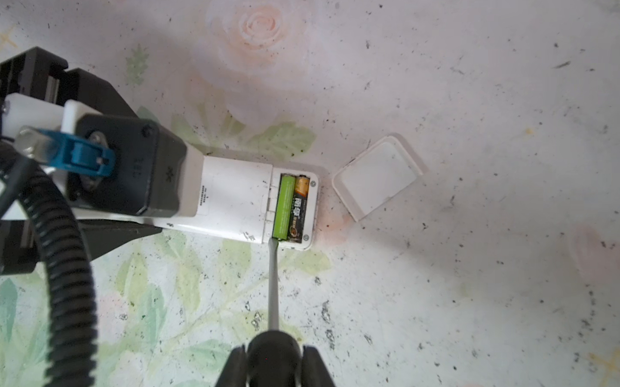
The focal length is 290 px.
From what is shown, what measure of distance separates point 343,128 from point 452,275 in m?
0.123

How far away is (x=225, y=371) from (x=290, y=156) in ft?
0.549

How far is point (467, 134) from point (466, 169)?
0.024 meters

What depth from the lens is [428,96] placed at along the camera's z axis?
22.6 cm

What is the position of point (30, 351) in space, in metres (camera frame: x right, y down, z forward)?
(-0.229, 0.121, 0.206)

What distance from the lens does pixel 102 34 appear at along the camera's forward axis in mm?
235

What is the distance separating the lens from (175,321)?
20.9 centimetres

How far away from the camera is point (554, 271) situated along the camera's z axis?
21.2cm

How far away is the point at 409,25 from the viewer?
0.232m

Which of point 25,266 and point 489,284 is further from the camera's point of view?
point 489,284

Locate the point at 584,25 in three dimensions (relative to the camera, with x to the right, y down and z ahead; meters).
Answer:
(0.188, -0.110, 0.230)

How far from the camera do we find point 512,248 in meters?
0.214

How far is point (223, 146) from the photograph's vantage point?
223 mm

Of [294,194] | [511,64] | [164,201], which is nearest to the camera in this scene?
[164,201]

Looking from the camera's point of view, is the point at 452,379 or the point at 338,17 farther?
the point at 338,17

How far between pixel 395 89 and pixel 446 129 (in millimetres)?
45

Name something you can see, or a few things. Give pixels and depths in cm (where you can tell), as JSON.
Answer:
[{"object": "table", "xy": [495, 59], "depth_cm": 22.9}, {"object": "white remote", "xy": [239, 201], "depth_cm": 20.1}, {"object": "screwdriver", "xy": [274, 283]}, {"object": "black battery", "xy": [299, 210], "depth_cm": 20.4}]

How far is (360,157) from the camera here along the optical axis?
0.714 ft
